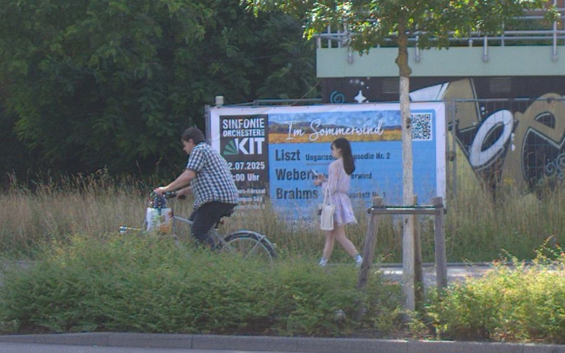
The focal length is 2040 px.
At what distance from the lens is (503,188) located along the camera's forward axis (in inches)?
1048

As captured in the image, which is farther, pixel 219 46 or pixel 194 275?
pixel 219 46

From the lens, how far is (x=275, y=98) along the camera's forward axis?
31.8 m

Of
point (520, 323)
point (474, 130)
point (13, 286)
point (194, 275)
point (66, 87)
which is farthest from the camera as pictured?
point (66, 87)

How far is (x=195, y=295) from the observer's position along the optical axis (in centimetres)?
1839

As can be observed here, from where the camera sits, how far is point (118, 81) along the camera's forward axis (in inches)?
1448

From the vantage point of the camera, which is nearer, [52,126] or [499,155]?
[499,155]

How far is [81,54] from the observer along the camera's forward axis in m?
30.6

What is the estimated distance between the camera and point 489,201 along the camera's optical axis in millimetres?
26373

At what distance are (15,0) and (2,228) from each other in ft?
11.8

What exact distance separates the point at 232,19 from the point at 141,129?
99.2 inches

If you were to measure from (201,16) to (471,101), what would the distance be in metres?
5.44

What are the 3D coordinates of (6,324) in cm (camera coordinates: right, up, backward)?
(-264, -141, -1945)

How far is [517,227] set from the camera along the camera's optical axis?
25.7 meters

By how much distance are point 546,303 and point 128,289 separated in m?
3.91

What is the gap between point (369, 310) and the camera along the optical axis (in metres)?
18.2

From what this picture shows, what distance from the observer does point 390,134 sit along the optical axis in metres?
27.5

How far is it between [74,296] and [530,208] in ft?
28.8

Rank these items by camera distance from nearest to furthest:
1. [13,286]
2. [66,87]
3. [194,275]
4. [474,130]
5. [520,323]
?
[520,323], [194,275], [13,286], [474,130], [66,87]

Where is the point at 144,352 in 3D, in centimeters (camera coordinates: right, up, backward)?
(-120, -152, -1766)

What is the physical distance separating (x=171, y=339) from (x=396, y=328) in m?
2.01

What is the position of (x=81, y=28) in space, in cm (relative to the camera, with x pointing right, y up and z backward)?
(-300, 220, -3041)

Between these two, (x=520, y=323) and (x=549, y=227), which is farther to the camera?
(x=549, y=227)
